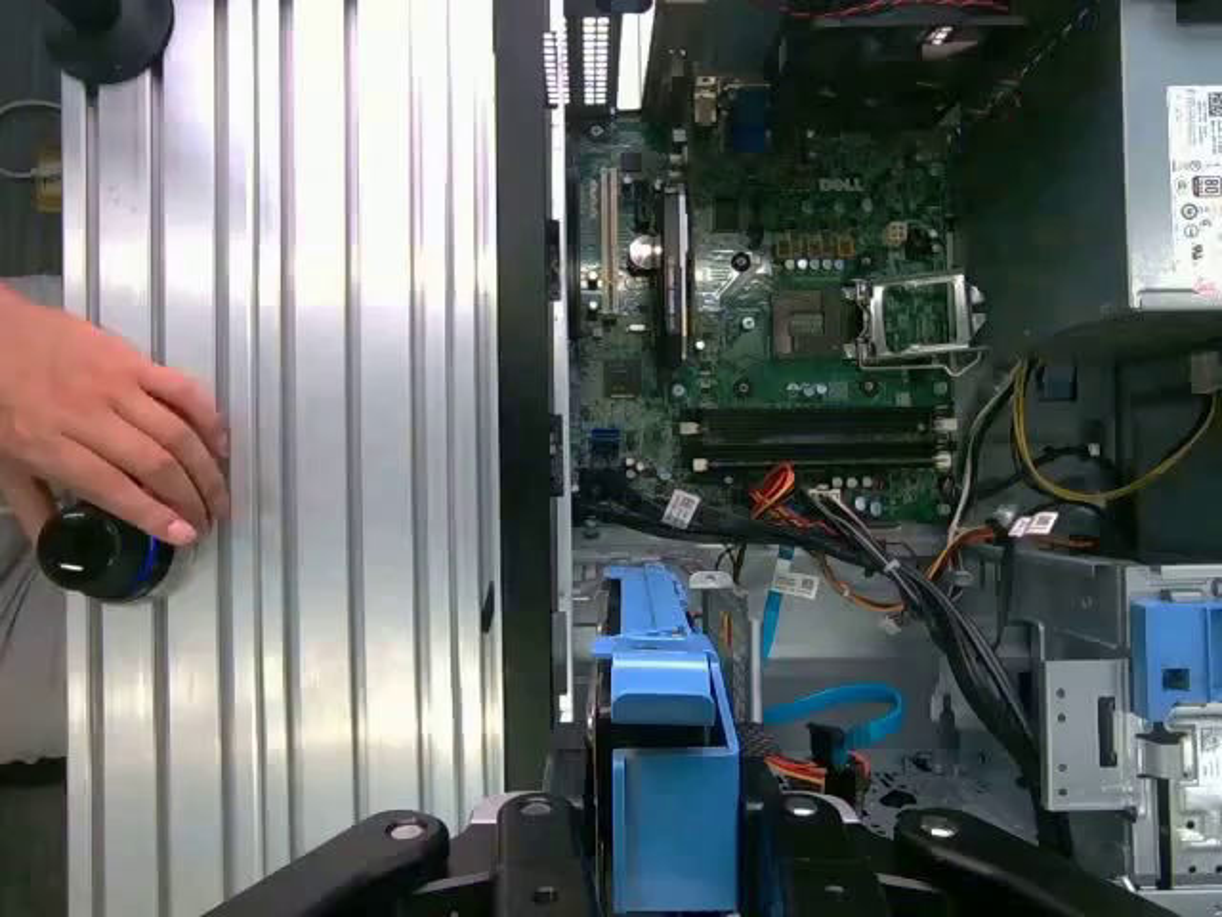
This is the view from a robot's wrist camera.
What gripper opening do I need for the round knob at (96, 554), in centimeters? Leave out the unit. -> 4.4
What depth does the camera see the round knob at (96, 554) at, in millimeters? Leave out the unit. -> 404
